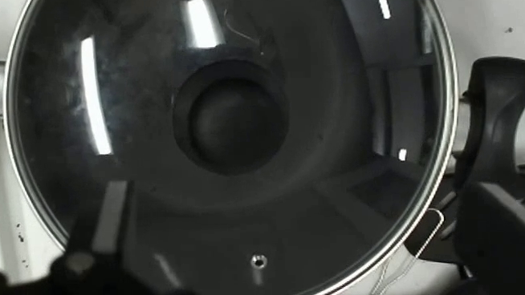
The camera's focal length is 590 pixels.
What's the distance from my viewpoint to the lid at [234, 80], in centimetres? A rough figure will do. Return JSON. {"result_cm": 28}
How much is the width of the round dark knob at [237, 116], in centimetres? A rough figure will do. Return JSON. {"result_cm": 5}
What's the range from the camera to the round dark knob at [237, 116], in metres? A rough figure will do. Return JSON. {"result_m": 0.28}
